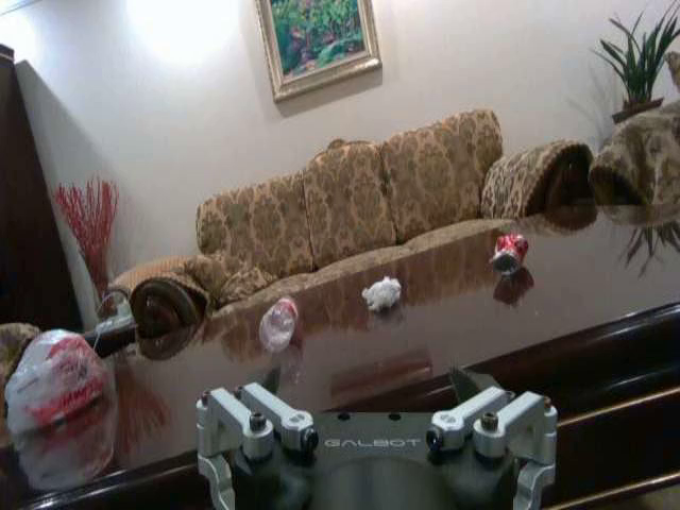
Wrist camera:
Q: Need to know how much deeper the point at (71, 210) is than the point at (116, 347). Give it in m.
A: 0.57
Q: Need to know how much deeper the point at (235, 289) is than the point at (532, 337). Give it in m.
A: 1.37
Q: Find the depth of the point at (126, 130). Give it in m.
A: 2.50
